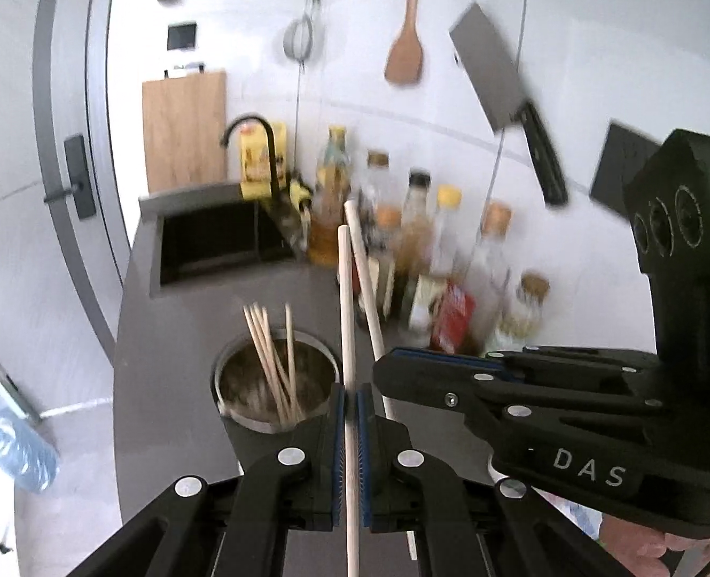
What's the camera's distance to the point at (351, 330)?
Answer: The depth is 15.7 cm.
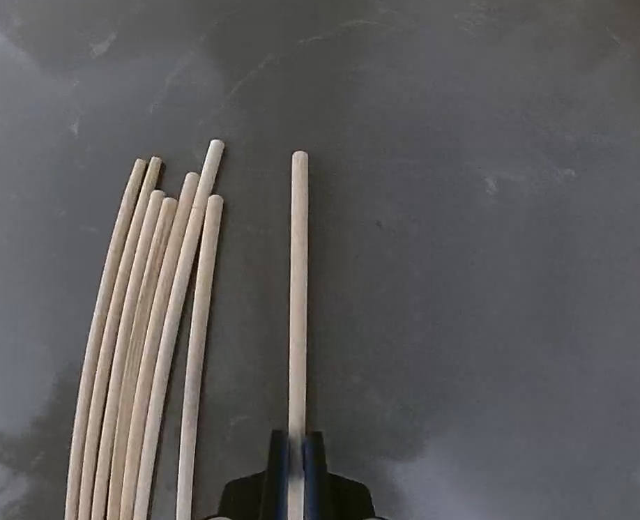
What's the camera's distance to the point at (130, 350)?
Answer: The depth is 12.7 cm.
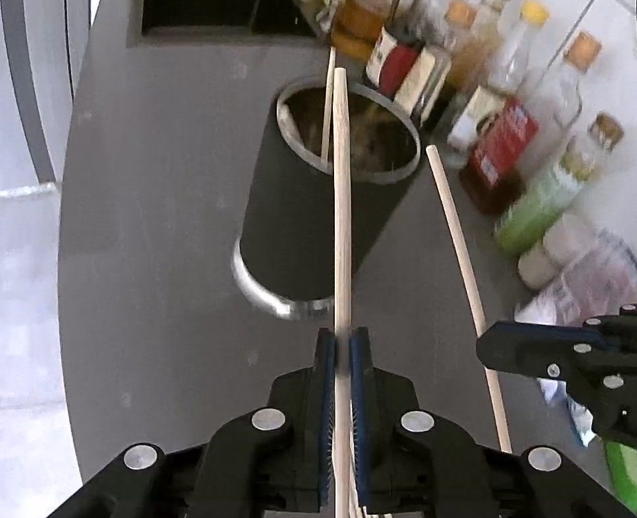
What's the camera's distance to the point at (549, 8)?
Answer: The depth is 37.7 cm.
